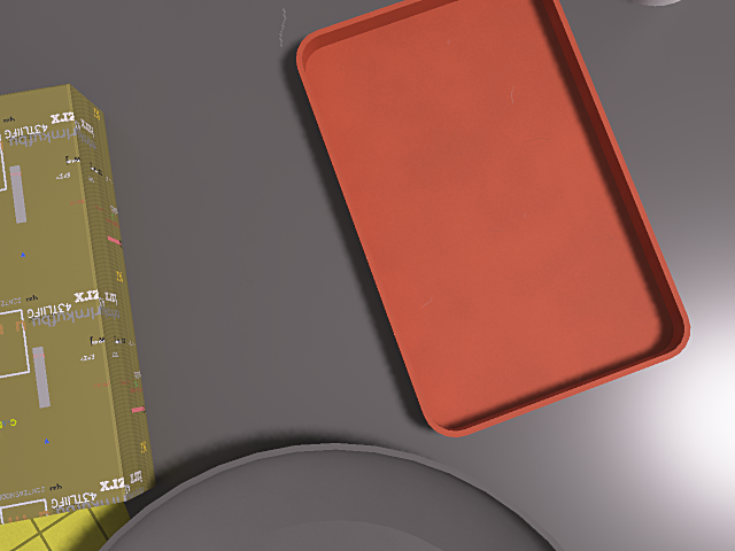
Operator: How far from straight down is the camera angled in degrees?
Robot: 7 degrees
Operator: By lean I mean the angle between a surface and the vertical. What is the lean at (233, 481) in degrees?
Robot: 47 degrees
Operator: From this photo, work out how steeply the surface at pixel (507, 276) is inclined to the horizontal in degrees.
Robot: 0 degrees
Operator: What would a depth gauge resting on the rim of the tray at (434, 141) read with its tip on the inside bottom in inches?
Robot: 0.4 inches
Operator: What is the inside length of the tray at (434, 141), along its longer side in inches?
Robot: 6.3 inches
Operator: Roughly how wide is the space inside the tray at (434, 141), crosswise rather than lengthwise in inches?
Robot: 3.9 inches
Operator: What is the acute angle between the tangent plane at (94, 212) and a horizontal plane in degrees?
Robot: 90 degrees
